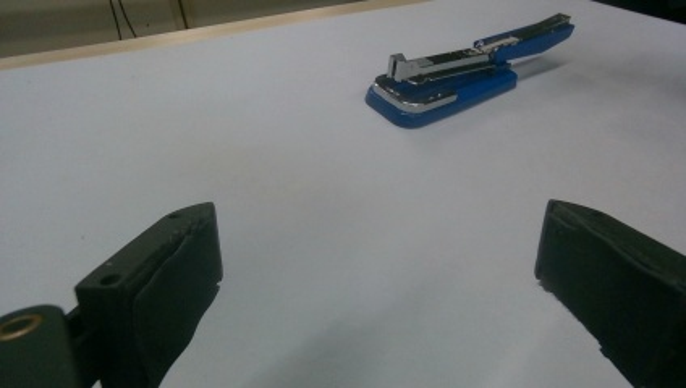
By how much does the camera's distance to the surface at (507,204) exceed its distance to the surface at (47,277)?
0.045 meters.

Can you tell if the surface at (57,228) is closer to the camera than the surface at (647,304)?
Nope.

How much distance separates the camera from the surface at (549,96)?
0.297 meters.

